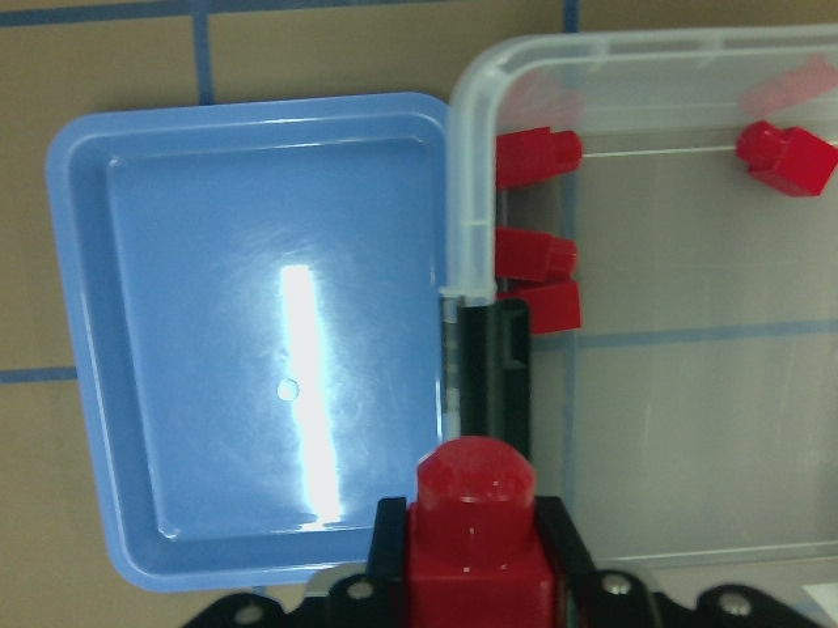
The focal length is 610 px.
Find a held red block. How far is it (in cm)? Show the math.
Pixel: (474, 517)
Edge pixels: (409, 531), (537, 531)
Size in pixels = 537 - 409 = 128 px
Physical size ≈ 2.8 cm
Distance = focal length × physical size / size in pixels = 610 × 2.8 / 128 = 13.3 cm
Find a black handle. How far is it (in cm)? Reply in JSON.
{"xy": [498, 380], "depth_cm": 25.7}
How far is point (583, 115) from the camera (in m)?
0.358
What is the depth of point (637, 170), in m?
0.408
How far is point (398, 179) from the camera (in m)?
0.408
